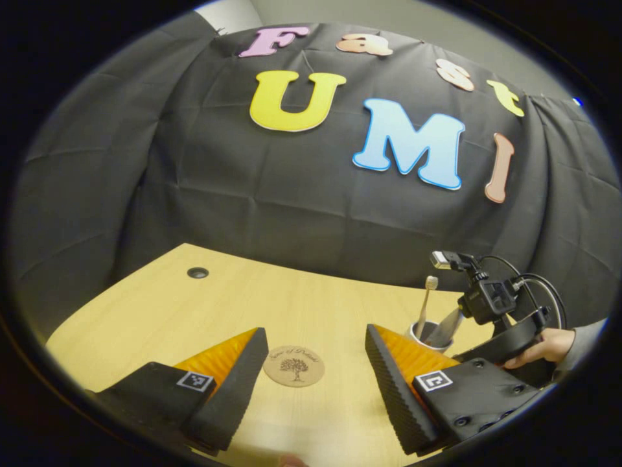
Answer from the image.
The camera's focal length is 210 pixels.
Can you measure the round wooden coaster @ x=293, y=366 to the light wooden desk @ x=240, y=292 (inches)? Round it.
10
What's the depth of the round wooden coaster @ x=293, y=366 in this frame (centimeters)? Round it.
28
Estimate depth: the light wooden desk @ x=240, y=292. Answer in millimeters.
471
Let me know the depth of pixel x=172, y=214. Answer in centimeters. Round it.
74
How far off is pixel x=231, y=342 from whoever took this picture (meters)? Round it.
0.11
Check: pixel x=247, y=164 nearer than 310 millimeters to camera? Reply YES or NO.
NO
